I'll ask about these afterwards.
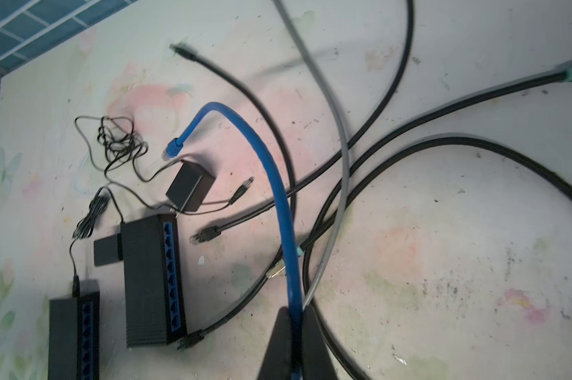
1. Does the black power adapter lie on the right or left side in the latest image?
left
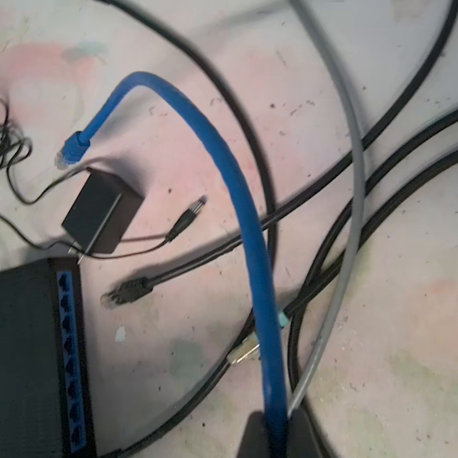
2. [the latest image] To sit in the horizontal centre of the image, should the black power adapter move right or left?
right
